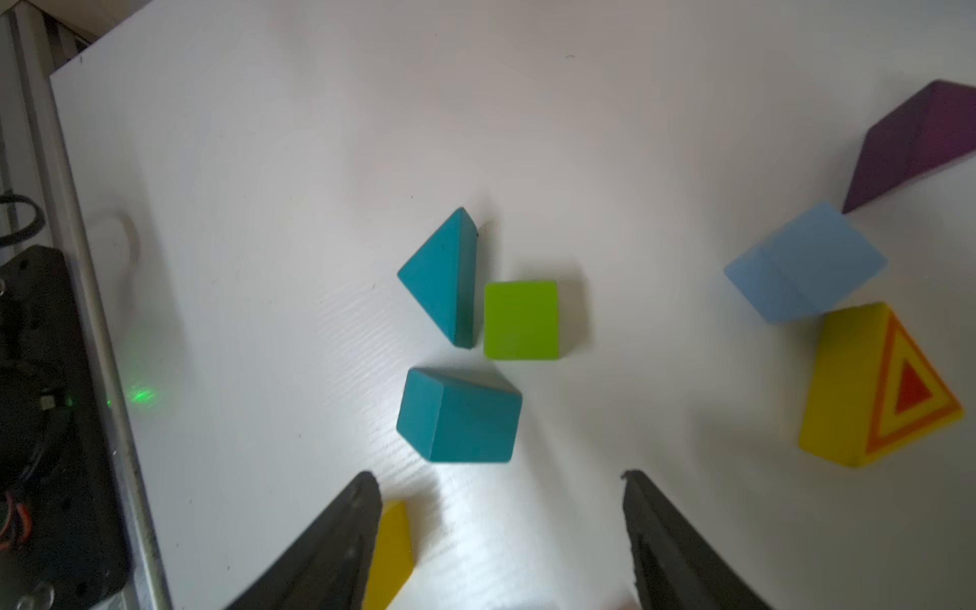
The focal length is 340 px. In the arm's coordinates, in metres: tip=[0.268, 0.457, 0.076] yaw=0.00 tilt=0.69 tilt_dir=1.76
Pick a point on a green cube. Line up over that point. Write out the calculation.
Green cube: pixel (520, 318)
Where the gripper would land: (514, 453)
Error right in the picture ≈ 0.005 m
Error up in the picture ≈ 0.051 m
Picture right, in the arm's axes = (cos(yaw), sin(yaw)) = (cos(0.00), sin(0.00)) = (1.000, 0.000)
Picture up, in the arm's axes = (-sin(yaw), cos(yaw)) = (0.000, 1.000)
Move = error right · picture right + error up · picture up = 0.005 · (1.000, 0.000) + 0.051 · (0.000, 1.000) = (0.005, 0.051) m
New position = tip + move = (0.268, 0.457) + (0.005, 0.051) = (0.273, 0.508) m
Length of the move = √(0.005² + 0.051²) = 0.051 m
Lined up already (within 0.02 m)? 0.051 ≥ 0.02, so no
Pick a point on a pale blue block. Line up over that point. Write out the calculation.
Pale blue block: pixel (802, 265)
Where the gripper would land: (514, 453)
Error right in the picture ≈ 0.109 m
Error up in the picture ≈ 0.069 m
Picture right, in the arm's axes = (cos(yaw), sin(yaw)) = (cos(0.00), sin(0.00)) = (1.000, 0.000)
Picture up, in the arm's axes = (-sin(yaw), cos(yaw)) = (0.000, 1.000)
Move = error right · picture right + error up · picture up = 0.109 · (1.000, 0.000) + 0.069 · (0.000, 1.000) = (0.109, 0.069) m
New position = tip + move = (0.268, 0.457) + (0.109, 0.069) = (0.377, 0.526) m
Length of the move = √(0.109² + 0.069²) = 0.129 m
Lined up already (within 0.02 m)? 0.129 ≥ 0.02, so no
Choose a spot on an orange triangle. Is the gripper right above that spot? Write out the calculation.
Orange triangle: pixel (871, 385)
Where the gripper would land: (514, 453)
Error right in the picture ≈ 0.125 m
Error up in the picture ≈ 0.029 m
Picture right, in the arm's axes = (cos(yaw), sin(yaw)) = (cos(0.00), sin(0.00)) = (1.000, 0.000)
Picture up, in the arm's axes = (-sin(yaw), cos(yaw)) = (0.000, 1.000)
Move = error right · picture right + error up · picture up = 0.125 · (1.000, 0.000) + 0.029 · (0.000, 1.000) = (0.125, 0.029) m
New position = tip + move = (0.268, 0.457) + (0.125, 0.029) = (0.393, 0.486) m
Length of the move = √(0.125² + 0.029²) = 0.128 m
Lined up (within 0.02 m)? 0.128 ≥ 0.02, so no
